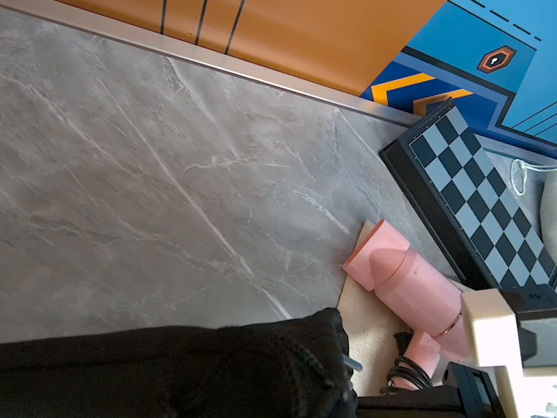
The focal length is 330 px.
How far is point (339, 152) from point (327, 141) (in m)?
0.021

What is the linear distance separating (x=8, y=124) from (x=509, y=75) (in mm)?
594

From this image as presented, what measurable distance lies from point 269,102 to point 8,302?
0.993ft

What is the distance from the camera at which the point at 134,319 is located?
0.279 m

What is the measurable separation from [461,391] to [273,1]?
37.8cm

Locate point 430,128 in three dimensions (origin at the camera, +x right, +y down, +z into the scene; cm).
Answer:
(21.5, -10.4, 45.4)

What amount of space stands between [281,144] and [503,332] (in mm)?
294

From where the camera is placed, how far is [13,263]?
0.263 meters

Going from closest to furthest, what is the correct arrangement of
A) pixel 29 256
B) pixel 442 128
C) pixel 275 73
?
pixel 29 256 → pixel 275 73 → pixel 442 128

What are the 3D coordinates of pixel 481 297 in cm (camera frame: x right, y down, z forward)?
(11.0, 4.5, 16.5)

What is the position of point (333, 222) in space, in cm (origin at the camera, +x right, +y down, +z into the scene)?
(6.6, 1.6, 38.7)

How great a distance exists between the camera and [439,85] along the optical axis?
483 millimetres

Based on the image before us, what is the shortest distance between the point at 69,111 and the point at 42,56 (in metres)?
0.053

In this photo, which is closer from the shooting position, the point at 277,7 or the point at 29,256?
the point at 29,256

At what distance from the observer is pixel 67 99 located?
1.041 feet

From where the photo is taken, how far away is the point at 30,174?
0.287 metres

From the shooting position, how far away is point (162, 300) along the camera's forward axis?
29.1 cm

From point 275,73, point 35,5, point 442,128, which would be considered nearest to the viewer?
point 35,5

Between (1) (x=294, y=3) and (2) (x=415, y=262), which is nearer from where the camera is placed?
(2) (x=415, y=262)

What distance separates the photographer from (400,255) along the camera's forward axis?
33.5 centimetres

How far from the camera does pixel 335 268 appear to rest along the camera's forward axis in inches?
14.49

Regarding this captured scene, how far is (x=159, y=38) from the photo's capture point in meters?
0.386
